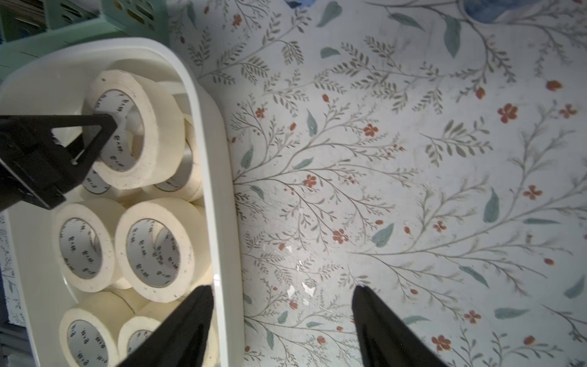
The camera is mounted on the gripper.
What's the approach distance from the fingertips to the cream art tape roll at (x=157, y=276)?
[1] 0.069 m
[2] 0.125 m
[2]

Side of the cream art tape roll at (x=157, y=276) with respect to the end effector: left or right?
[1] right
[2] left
[2]

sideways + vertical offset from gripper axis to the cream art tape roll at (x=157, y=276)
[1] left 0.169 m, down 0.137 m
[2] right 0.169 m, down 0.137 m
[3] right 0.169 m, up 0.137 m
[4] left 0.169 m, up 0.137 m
[1]

